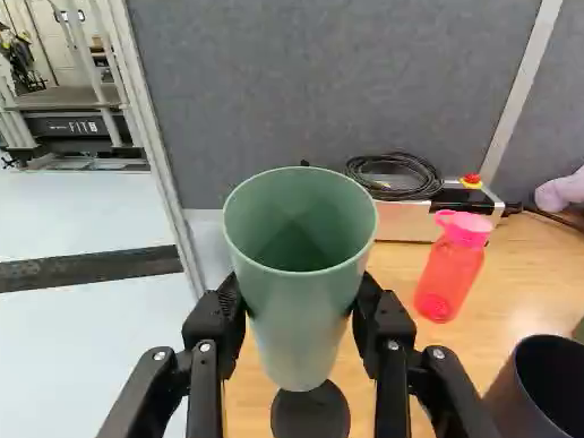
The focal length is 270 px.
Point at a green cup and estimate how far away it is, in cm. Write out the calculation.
Position in the image: (299, 224)
Endpoints: (286, 167), (335, 357)
Apparent span = √((335 - 286)² + (357 - 167)²) = 196 px
True span ≈ 12.8 cm
Distance from the camera = focal length × true span / apparent span = 270 × 12.8 / 196 = 17.6 cm
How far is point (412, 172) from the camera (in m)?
0.62
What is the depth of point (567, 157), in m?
0.67
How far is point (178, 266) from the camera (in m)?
1.51
